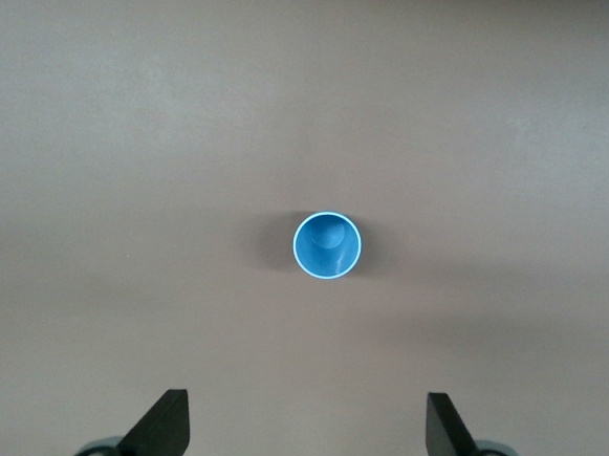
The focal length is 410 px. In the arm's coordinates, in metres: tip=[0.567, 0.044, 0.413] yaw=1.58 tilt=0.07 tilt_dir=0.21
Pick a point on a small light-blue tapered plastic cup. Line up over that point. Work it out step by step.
Small light-blue tapered plastic cup: pixel (327, 240)
Going straight down, the gripper lands at: (323, 241)
Error right in the image ≈ 0.006 m
Error up in the image ≈ 0.002 m
Image right, in the arm's axes = (cos(yaw), sin(yaw)) = (cos(1.58), sin(1.58)) = (-0.009, 1.000)
Image up, in the arm's axes = (-sin(yaw), cos(yaw)) = (-1.000, -0.009)
Move = error right × image right + error up × image up = 0.006 × (-0.009, 1.000) + 0.002 × (-1.000, -0.009) = (-0.002, 0.006) m
Goal = tip + move = (0.567, 0.044) + (-0.002, 0.006) = (0.565, 0.050) m
Distance to move = √((-0.002)² + 0.006²) = 0.006 m
Already lined up (within 0.02 m)? 0.006 < 0.02, so yes
